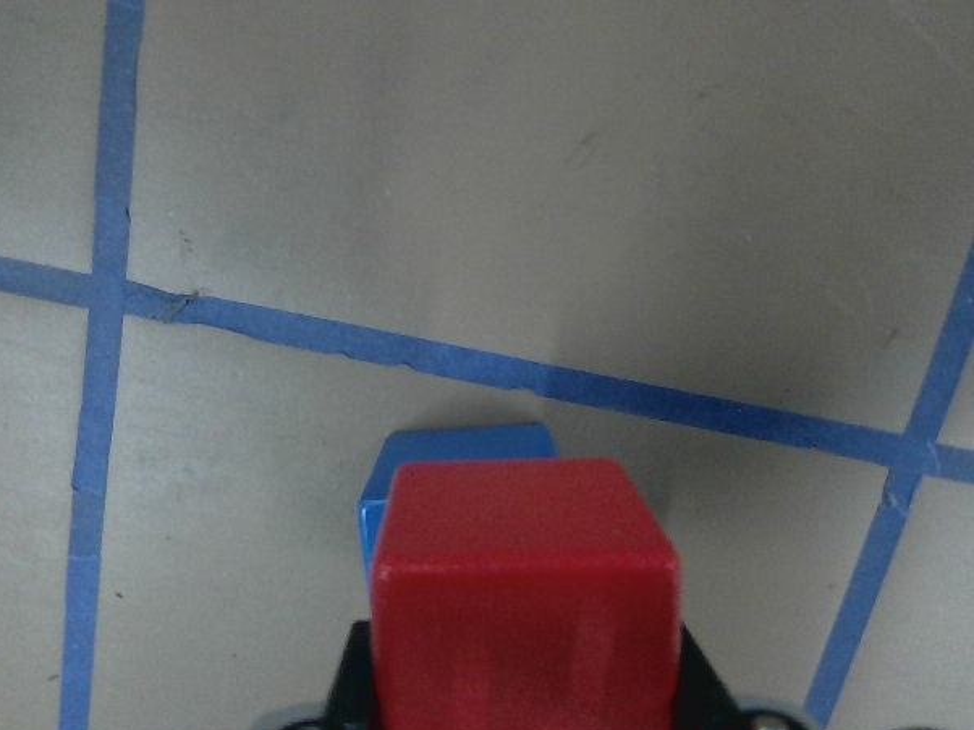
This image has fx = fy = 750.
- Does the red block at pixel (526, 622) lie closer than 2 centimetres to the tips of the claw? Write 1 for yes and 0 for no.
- 0
